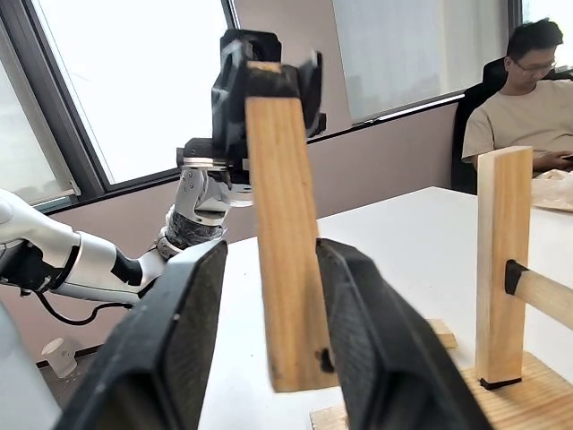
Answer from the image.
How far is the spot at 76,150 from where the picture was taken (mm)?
1396
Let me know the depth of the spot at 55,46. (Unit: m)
1.280
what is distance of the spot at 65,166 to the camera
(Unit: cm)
141.4
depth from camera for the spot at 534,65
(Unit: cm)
103.1
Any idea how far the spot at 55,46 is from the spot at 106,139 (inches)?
18.3
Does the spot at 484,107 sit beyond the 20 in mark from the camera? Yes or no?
Yes.
